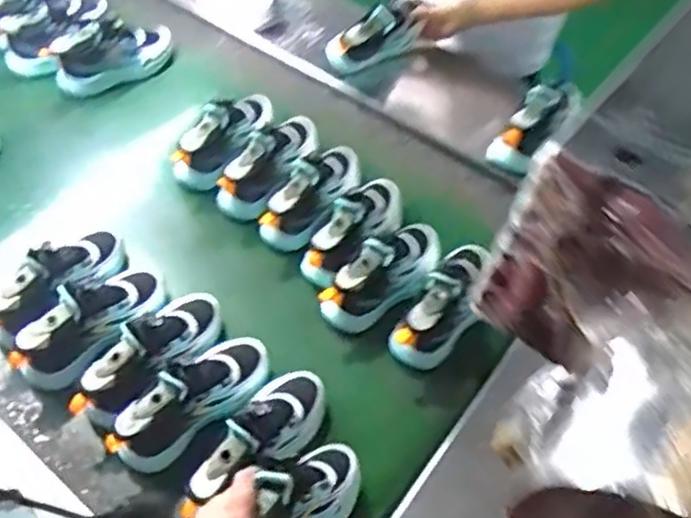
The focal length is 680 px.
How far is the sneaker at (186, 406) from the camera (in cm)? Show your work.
Edge pixels: (117, 457), (259, 339)
Physical size across the view ≈ 22.6 cm
Apparent size = sqrt((259 - 117)^2 + (457 - 339)^2) = 185 px
Depth = focal length * physical size / apparent size = 680 * 22.6 / 185 = 83.1 cm
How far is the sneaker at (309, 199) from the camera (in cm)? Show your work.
Edge pixels: (351, 148), (267, 244)
Physical size across the view ≈ 19.3 cm
Apparent size = sqrt((351 - 267)^2 + (244 - 148)^2) = 128 px
Depth = focal length * physical size / apparent size = 680 * 19.3 / 128 = 102.5 cm
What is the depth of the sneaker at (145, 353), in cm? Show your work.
Edge pixels: (71, 414), (214, 297)
Physical size across the view ≈ 23.4 cm
Apparent size = sqrt((214 - 71)^2 + (414 - 297)^2) = 185 px
Depth = focal length * physical size / apparent size = 680 * 23.4 / 185 = 86.0 cm
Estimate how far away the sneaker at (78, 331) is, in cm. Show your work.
Edge pixels: (26, 382), (152, 272)
Physical size across the view ≈ 21.7 cm
Apparent size = sqrt((152 - 26)^2 + (382 - 272)^2) = 167 px
Depth = focal length * physical size / apparent size = 680 * 21.7 / 167 = 88.4 cm
